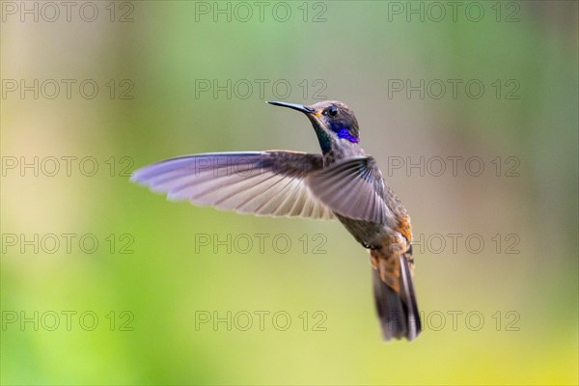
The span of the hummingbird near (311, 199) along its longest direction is 10.4 cm.
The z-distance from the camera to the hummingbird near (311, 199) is 38.2 cm.
